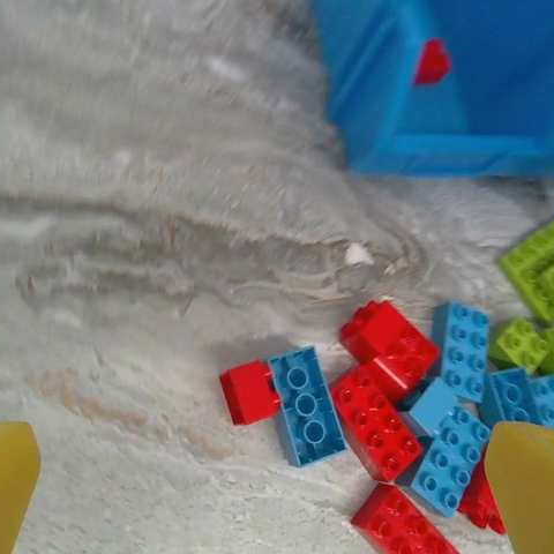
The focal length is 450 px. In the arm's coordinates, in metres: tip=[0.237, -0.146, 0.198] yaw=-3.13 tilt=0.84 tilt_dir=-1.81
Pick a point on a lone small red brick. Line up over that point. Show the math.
Lone small red brick: at (249, 394)
Spot straight below the gripper: (176, 449)
Gap right in the picture: about 0.035 m
Gap up in the picture: about 0.029 m
Picture right, in the arm's axes = (cos(yaw), sin(yaw)) = (cos(-3.13), sin(-3.13)) = (-1.000, -0.012)
Picture up, in the arm's axes = (-sin(yaw), cos(yaw)) = (0.012, -1.000)
Move = gap right * picture right + gap up * picture up = 0.035 * (-1.000, -0.012) + 0.029 * (0.012, -1.000) = (-0.035, -0.029) m
New position = tip + move = (0.237, -0.146) + (-0.035, -0.029) = (0.202, -0.175) m
Length of the move = sqrt((-0.035)^2 + (-0.029)^2) = 0.045 m
Lined up before the move (within 0.02 m)? 0.045 >= 0.02, so no
